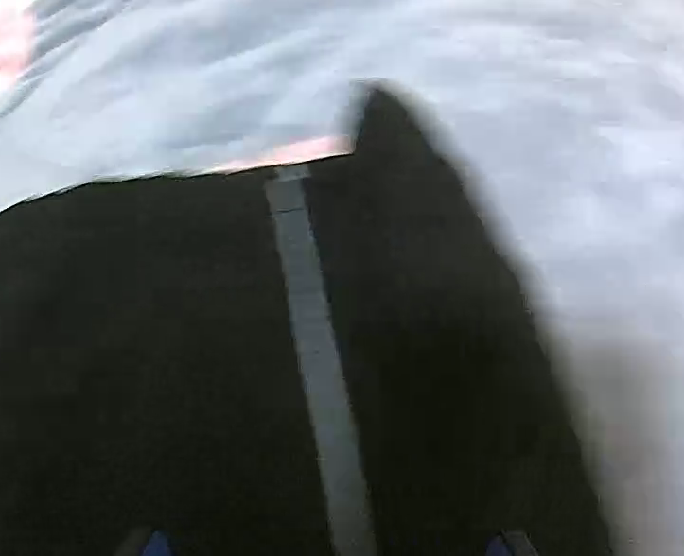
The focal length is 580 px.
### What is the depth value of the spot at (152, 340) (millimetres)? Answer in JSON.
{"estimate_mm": 169}

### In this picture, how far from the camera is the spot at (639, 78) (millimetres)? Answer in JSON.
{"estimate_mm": 266}

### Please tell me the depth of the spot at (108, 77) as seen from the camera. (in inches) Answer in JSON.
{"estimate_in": 14.0}

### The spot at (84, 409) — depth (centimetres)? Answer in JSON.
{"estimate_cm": 15.7}

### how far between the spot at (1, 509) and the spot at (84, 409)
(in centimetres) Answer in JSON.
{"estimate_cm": 4.0}

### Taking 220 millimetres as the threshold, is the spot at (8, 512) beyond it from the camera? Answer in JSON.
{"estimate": false}

